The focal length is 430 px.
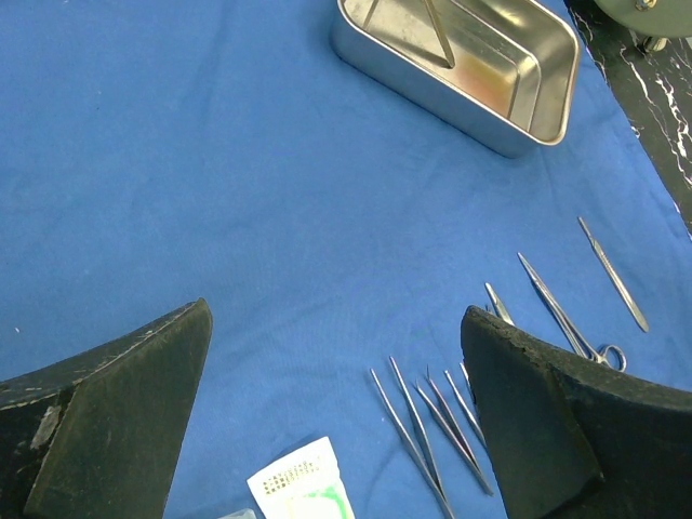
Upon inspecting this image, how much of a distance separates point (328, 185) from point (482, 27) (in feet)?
0.862

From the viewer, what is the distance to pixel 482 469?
0.336 m

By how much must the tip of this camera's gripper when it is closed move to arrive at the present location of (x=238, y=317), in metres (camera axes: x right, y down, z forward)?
(-0.068, 0.019, 0.146)

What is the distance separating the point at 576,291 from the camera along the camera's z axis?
1.355 feet

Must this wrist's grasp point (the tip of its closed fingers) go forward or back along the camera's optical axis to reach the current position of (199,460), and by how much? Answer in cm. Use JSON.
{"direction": "forward", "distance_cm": 11.7}

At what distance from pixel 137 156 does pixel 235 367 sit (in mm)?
162

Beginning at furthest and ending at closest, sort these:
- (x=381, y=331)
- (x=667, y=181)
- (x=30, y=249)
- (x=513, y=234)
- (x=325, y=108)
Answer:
(x=667, y=181)
(x=513, y=234)
(x=325, y=108)
(x=381, y=331)
(x=30, y=249)

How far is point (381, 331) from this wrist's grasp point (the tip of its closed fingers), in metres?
0.188

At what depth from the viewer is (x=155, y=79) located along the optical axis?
0.312 m

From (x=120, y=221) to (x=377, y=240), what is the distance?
190 mm

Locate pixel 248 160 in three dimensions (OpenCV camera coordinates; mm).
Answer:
(-69, -78, 323)

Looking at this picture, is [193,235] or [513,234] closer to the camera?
[193,235]

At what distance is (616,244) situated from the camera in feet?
1.462

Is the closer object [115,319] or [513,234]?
[115,319]

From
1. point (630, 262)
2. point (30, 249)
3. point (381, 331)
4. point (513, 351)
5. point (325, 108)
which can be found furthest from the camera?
point (630, 262)

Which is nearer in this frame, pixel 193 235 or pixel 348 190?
pixel 193 235

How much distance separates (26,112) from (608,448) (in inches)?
13.76

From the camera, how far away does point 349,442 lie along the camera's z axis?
0.302 meters

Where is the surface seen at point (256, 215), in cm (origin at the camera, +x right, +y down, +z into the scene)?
(-6.1, -3.5, 31.6)

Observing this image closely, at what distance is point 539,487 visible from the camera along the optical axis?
9.1 cm

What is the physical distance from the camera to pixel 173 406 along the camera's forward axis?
0.118m

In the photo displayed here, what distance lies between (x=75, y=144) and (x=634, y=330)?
1.714ft

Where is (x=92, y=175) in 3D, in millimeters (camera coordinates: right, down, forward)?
(-165, -58, 282)

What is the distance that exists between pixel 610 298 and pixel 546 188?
5.09 inches

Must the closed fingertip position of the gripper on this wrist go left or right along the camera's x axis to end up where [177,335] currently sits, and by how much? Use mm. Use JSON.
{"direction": "left", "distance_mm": 44}

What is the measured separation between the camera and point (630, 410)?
0.205 ft

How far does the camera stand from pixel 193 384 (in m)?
0.134
